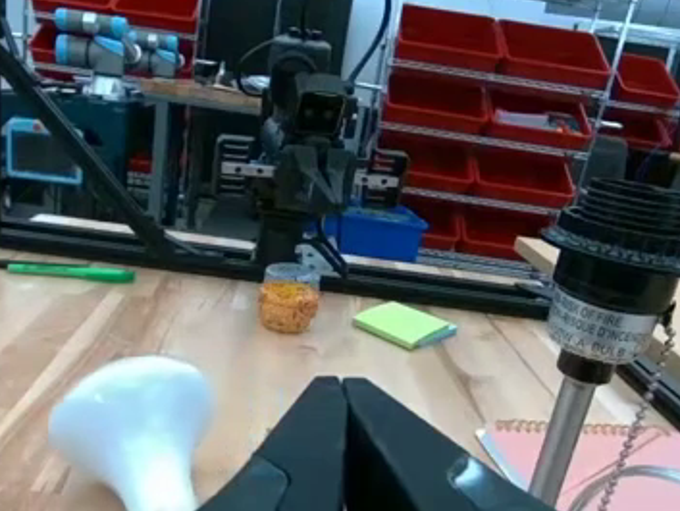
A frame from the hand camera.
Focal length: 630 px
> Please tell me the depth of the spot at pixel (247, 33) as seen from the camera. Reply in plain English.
The z-distance from the camera to the spot at pixel (247, 33) is 4.15 m.
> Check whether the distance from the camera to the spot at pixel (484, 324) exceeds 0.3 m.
Yes
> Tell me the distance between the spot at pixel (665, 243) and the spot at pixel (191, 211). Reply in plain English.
In the real scene, the spot at pixel (665, 243) and the spot at pixel (191, 211) are separated by 2.90 m, point to point.
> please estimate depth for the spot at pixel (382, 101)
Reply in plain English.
The depth at the spot at pixel (382, 101) is 3.38 m.
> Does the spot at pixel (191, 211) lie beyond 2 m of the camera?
Yes
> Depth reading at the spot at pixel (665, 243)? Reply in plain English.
Relative to the camera, the spot at pixel (665, 243) sits at a depth of 0.21 m.
